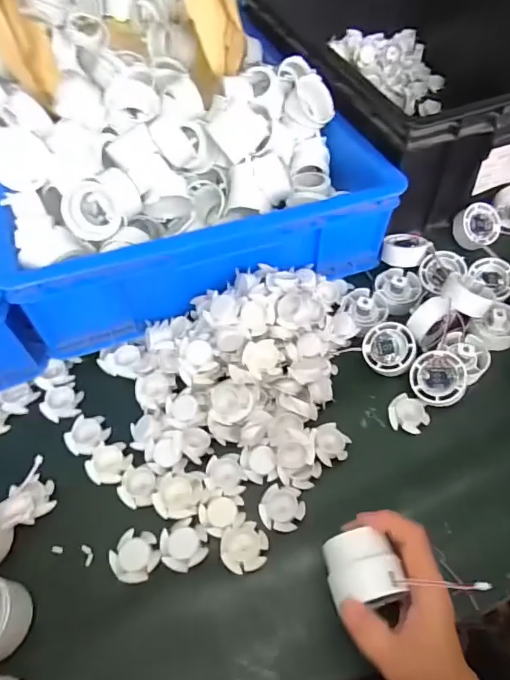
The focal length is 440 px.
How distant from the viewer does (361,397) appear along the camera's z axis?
46.5 cm

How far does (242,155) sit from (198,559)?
1.332 feet

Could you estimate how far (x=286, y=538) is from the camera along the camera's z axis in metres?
0.380

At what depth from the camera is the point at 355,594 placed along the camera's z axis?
28.9cm

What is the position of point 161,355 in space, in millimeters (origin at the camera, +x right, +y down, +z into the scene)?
(-98, 17, 473)

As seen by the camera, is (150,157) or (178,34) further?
(178,34)

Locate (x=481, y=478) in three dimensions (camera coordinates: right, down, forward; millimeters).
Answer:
(268, 164, 502)

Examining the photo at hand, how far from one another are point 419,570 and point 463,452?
27.1cm

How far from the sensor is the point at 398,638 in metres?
0.275

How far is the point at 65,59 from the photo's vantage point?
1.784 ft

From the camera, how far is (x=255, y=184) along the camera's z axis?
0.489 m

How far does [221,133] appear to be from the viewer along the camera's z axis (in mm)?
486

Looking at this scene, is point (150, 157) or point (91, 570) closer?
point (91, 570)

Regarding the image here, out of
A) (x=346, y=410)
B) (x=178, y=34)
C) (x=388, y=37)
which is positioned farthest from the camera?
(x=388, y=37)

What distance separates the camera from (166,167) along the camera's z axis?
0.481 meters

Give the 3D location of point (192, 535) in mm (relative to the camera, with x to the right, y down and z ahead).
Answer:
(-55, 172, 385)

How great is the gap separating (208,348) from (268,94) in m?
0.313

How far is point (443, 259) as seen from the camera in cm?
52.4

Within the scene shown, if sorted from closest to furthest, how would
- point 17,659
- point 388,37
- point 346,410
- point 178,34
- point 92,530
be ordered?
1. point 17,659
2. point 92,530
3. point 346,410
4. point 178,34
5. point 388,37

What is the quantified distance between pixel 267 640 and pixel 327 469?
0.497 ft

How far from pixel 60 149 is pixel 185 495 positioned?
362 mm

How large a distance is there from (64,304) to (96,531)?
216mm
